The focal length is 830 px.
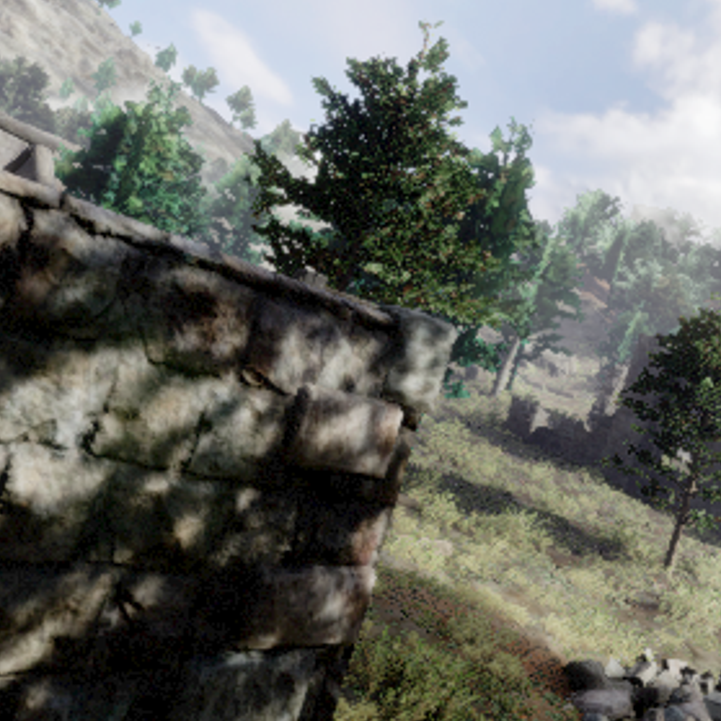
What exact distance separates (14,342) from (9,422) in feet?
0.94

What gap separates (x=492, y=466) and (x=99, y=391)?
2645 centimetres

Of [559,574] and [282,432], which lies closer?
[282,432]

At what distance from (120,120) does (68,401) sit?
30.3 m

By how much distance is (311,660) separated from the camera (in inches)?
162

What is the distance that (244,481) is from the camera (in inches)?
147

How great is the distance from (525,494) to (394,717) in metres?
16.8

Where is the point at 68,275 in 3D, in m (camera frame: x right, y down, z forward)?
(-1.04, -0.31, 3.05)

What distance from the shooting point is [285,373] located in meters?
3.77

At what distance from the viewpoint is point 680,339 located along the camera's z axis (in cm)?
2205

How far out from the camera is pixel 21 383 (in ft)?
9.93

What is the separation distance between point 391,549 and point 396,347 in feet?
41.6

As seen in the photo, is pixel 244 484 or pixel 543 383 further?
pixel 543 383

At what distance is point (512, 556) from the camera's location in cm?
1863

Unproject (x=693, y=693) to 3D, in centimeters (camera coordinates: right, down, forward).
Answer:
(560, 555, 1367)

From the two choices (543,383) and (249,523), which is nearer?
(249,523)

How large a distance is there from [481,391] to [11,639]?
41.5 m

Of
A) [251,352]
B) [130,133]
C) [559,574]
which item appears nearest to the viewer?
[251,352]

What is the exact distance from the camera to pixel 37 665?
328cm

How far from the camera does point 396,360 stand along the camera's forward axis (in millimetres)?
4178

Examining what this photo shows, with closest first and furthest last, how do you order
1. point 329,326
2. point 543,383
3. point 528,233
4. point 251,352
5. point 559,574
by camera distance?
point 251,352
point 329,326
point 559,574
point 528,233
point 543,383

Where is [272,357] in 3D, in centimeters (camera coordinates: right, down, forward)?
(-38, -2, 371)

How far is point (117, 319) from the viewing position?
321 centimetres
